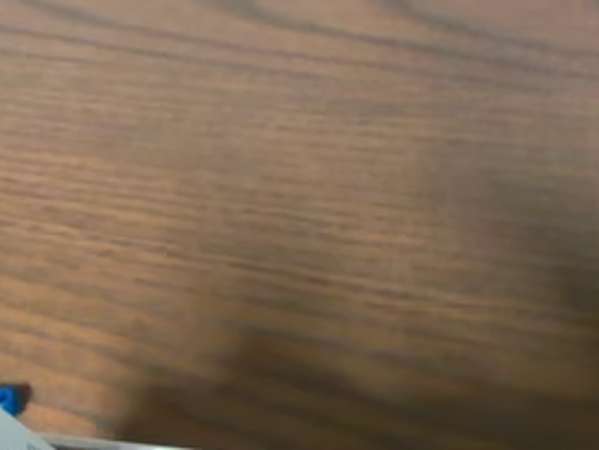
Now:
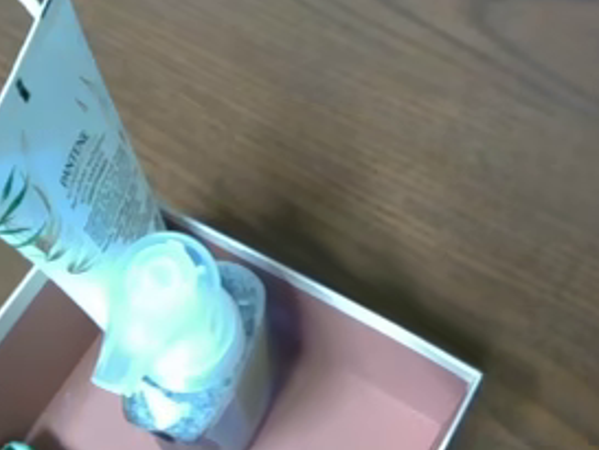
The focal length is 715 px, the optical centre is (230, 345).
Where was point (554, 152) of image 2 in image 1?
[580, 139]
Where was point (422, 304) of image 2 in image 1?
[505, 411]
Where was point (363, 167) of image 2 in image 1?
[335, 242]
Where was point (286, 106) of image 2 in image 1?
[195, 193]
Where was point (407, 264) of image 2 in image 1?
[457, 360]
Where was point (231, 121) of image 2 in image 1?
[127, 238]
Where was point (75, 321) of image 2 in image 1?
out of view
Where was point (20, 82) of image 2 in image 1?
out of view
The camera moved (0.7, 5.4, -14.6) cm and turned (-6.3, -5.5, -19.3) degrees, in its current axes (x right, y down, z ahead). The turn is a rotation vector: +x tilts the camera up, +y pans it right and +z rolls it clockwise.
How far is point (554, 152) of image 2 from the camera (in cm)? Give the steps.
In image 1: (580, 139)
Lens distortion: small
Corrected for the turn = (580, 139) rotated by (6.3, 5.5, 19.3) degrees = (749, 191)
Parallax in x = 749 - 554 = 195 px
Pixels from centre = 749 - 230 = 519 px
Depth = (focal length * move right - pixels from centre * move ahead) / parallax = (715 * 0.7 - 519 * (-14.6)) / 195 = (500.5 - (-7577.4)) / 195 = 8077.9 / 195 = 41.4 cm
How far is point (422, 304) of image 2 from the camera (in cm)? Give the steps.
In image 1: (505, 411)
Lens distortion: small
Corrected for the turn = (505, 411) rotated by (6.3, 5.5, 19.3) degrees = (556, 436)
Parallax in x = 556 - 422 = 134 px
Pixels from centre = 556 - 230 = 326 px
Depth = (focal length * move right - pixels from centre * move ahead) / parallax = (715 * 0.7 - 326 * (-14.6)) / 134 = (500.5 - (-4759.6)) / 134 = 5260.1 / 134 = 39.3 cm
